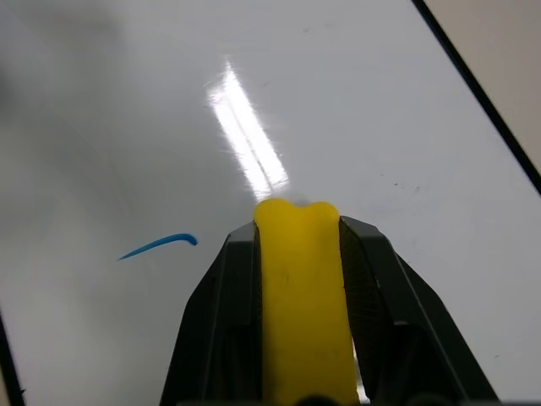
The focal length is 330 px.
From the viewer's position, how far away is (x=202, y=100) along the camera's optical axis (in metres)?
0.127

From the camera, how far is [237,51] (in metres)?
0.132

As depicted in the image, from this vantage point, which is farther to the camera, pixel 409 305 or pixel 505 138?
pixel 505 138

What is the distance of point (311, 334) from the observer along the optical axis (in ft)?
0.254

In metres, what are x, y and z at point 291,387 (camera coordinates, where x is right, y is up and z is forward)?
(0.005, -0.040, 0.072)

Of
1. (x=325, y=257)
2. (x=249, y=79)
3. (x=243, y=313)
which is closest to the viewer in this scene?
(x=243, y=313)

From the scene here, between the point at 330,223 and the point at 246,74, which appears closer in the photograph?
the point at 330,223

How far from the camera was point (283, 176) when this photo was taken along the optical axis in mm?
123

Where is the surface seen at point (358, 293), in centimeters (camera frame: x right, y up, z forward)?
(2.1, -2.0, 7.4)

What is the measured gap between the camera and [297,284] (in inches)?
3.31

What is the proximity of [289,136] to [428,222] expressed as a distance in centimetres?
6.2

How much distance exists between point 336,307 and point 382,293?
2.0cm

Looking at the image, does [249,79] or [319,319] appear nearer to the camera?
[319,319]

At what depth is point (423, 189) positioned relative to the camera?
0.415 ft

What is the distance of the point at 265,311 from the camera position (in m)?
0.080

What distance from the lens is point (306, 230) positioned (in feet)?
0.305

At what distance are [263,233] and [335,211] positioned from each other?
2.2 cm

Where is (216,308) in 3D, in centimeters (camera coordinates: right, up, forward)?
(-0.9, -2.0, 6.4)

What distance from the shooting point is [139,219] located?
113 mm

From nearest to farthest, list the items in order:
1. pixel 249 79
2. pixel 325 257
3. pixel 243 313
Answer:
pixel 243 313 → pixel 325 257 → pixel 249 79

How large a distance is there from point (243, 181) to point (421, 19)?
4.04 inches

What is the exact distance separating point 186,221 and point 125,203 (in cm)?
2.2
